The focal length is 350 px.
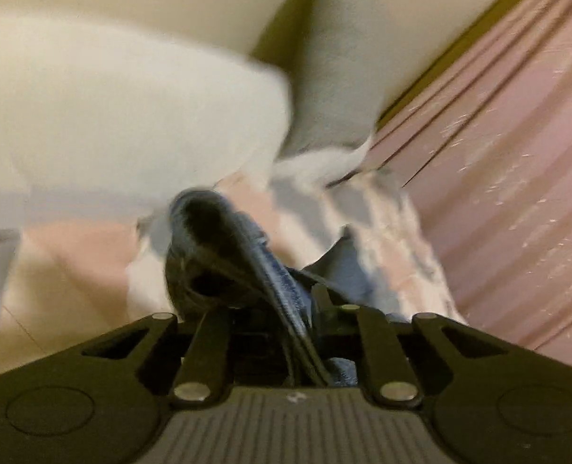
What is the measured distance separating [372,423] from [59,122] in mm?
333

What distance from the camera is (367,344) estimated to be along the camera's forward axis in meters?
0.082

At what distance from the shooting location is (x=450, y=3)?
3.191 ft

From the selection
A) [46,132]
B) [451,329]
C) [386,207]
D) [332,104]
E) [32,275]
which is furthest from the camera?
[386,207]

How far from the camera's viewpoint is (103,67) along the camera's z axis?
0.927 feet

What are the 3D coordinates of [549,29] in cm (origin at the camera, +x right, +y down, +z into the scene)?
(127.8, -95.3, 113.0)

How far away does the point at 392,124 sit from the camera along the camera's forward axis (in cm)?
163.1

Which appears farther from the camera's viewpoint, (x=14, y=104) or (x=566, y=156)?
(x=566, y=156)

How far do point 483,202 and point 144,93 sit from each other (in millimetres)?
1604

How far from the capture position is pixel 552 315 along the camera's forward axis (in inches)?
54.60

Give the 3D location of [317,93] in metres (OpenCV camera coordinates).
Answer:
(0.058, -0.256, 0.619)

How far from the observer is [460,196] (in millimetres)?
1559

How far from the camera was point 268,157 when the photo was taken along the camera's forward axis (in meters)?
0.589

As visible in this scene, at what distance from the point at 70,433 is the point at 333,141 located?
27.96 inches

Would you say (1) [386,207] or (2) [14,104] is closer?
(2) [14,104]

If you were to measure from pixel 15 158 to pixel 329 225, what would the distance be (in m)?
0.508

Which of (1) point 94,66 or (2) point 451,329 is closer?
(2) point 451,329

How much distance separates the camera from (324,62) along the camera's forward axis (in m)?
0.602

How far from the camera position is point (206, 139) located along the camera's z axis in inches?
17.48

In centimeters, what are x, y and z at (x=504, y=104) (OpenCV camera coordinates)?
(103.2, -58.8, 135.3)

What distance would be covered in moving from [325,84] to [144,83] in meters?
0.386

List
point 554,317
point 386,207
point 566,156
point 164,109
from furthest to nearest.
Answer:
point 554,317 > point 566,156 > point 386,207 > point 164,109

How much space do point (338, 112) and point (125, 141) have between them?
0.450m
